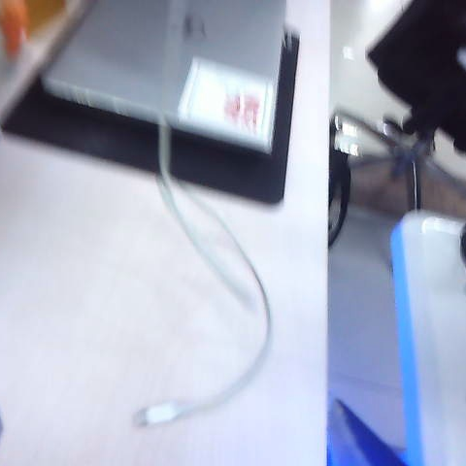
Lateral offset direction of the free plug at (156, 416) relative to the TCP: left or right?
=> left
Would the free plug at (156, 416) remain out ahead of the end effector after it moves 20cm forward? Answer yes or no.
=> no
